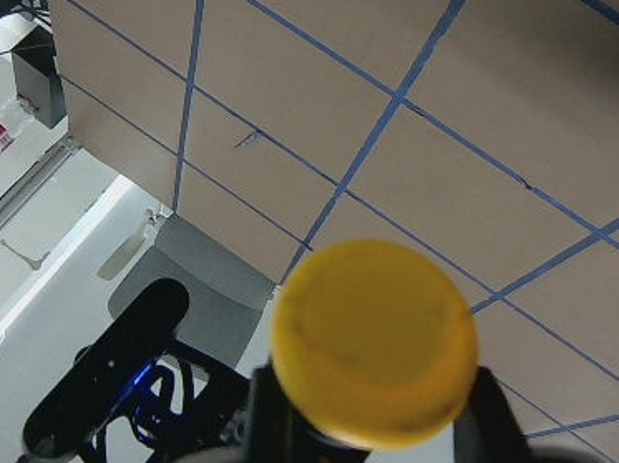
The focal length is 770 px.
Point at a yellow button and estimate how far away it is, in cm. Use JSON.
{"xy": [374, 332], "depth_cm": 14.2}
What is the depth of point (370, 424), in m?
0.13
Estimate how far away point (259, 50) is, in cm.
83.8
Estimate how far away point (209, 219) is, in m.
1.31
